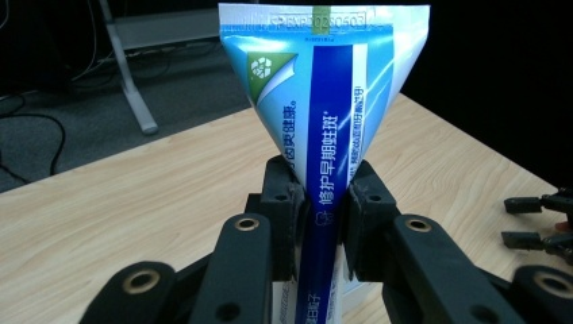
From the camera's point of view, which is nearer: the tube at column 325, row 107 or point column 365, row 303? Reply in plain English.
That's the tube at column 325, row 107.
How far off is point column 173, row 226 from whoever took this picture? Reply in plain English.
Around 14.2 inches.
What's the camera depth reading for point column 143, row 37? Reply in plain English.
I'd estimate 56.6 inches.
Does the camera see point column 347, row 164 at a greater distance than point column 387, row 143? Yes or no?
no
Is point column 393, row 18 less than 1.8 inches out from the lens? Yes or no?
no
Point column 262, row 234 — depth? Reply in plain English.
It's 2.7 inches away.
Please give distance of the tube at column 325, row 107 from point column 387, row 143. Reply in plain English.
18.1 inches
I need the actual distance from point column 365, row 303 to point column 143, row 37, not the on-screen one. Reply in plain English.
Roughly 61.9 inches in a straight line.
